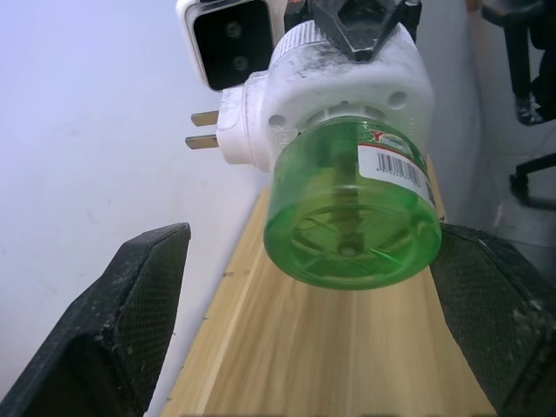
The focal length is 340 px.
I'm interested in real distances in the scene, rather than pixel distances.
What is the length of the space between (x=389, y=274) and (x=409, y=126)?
0.04 metres

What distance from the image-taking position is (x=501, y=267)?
0.227ft

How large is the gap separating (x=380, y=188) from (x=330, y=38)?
51 millimetres

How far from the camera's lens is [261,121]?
0.11 metres

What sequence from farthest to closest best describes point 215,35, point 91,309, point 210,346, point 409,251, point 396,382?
1. point 210,346
2. point 396,382
3. point 215,35
4. point 409,251
5. point 91,309

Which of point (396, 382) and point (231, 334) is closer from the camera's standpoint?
point (396, 382)

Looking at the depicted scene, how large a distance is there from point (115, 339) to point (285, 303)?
1.123 feet

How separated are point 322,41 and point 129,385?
0.329 feet

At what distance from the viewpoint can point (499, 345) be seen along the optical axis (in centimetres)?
6.8

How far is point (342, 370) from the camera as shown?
296 millimetres

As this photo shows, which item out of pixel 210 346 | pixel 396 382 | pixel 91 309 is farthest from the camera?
pixel 210 346

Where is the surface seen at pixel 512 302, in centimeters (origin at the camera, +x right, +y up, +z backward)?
(4.5, -1.9, -6.4)

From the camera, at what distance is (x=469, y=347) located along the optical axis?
0.258 ft

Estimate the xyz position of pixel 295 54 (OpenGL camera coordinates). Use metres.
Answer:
(0.006, 0.046, -0.104)

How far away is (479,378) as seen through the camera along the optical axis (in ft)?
0.25

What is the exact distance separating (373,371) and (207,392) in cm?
16.7

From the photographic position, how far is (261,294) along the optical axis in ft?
1.36

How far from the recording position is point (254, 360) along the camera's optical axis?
0.34m

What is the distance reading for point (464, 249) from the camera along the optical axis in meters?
0.08

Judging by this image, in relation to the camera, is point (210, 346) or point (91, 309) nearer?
point (91, 309)

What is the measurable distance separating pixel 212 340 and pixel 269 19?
33.9 centimetres

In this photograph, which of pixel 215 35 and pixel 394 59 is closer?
pixel 394 59

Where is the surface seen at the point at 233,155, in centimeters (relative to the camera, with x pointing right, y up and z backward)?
(-1.5, 1.8, -12.4)
